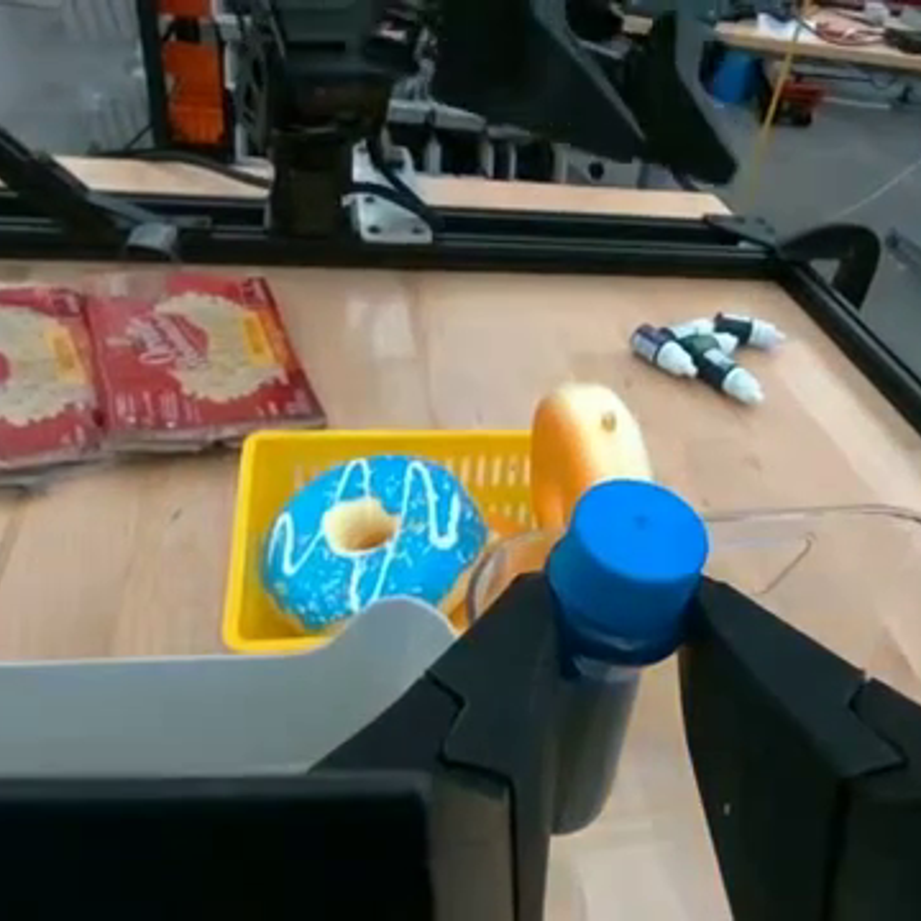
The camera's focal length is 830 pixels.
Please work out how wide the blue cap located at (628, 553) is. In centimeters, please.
1.6
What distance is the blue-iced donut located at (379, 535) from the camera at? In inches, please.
11.9
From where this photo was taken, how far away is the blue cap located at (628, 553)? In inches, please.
3.5
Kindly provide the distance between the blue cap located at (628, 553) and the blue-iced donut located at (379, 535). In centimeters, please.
22.5
